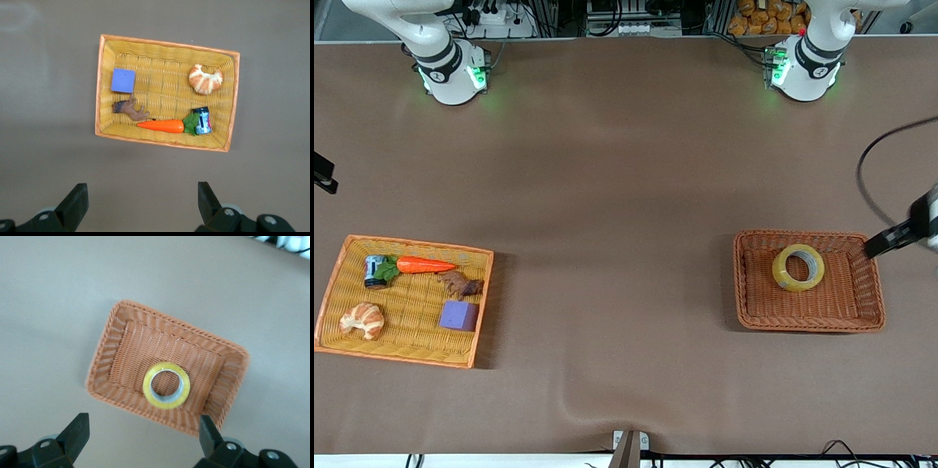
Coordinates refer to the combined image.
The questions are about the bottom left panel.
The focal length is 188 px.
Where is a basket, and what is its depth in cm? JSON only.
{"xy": [104, 366], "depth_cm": 47.2}
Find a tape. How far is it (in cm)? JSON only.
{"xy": [166, 385], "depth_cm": 50.7}
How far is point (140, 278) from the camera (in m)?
0.477
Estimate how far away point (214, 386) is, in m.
0.501
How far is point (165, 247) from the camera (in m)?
0.470
